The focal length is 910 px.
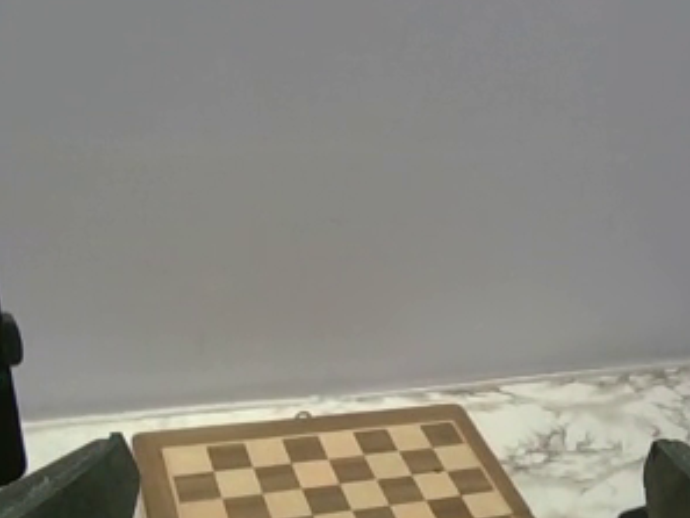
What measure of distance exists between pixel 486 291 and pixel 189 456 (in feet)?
1.044

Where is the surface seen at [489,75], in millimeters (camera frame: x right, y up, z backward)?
(117, 146, -741)

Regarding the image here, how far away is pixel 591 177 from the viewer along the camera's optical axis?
0.827 meters

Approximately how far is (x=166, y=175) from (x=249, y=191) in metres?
0.065

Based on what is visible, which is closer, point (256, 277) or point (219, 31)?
point (219, 31)

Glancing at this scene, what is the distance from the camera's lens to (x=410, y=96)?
0.727 meters

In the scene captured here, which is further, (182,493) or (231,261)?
(231,261)

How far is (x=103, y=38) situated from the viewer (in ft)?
2.077

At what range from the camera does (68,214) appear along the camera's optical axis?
68.4 centimetres

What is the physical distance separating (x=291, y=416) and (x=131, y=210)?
23.5 cm

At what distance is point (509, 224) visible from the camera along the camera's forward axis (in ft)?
2.696

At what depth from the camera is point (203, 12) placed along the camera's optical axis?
2.118ft

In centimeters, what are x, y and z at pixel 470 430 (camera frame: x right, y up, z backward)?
(11.0, -15.1, -78.4)

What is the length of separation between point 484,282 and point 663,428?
24.0 cm

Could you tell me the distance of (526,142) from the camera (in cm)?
78.4

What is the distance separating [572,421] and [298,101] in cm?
40.6

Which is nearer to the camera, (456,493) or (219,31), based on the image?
(219,31)

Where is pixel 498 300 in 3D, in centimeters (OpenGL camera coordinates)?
(14.7, -4.1, -86.3)

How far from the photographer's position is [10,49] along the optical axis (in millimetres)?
618

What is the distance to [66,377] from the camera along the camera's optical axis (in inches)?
29.53

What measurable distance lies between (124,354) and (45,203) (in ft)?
0.481

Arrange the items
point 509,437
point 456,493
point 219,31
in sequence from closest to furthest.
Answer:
1. point 219,31
2. point 456,493
3. point 509,437

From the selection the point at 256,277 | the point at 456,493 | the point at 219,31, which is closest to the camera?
the point at 219,31
